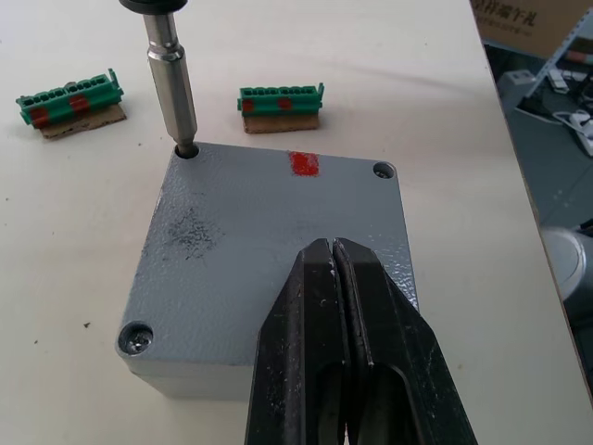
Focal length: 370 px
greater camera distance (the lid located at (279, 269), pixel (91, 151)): Pixel (91, 151).
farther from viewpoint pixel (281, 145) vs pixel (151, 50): Pixel (281, 145).
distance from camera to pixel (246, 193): 114 mm.
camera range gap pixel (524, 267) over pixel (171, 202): 75 mm.
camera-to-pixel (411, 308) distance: 69 mm.
